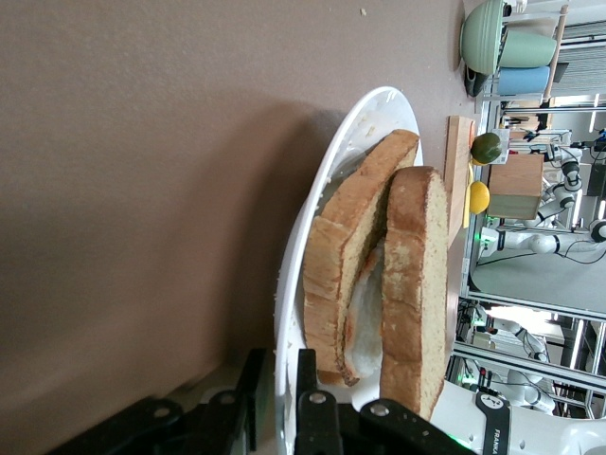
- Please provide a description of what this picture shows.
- The picture, which appears turned on its side, shows two thick pieces of bread on a white plate near a black gripper, with robot arms, bowls and fruit in the background.
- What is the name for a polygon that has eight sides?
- An octagon
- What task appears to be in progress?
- Handling or assembling a sandwich
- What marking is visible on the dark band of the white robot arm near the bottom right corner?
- White lettering reading "FRANKA"
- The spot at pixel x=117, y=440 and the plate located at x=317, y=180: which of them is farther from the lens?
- The plate located at x=317, y=180
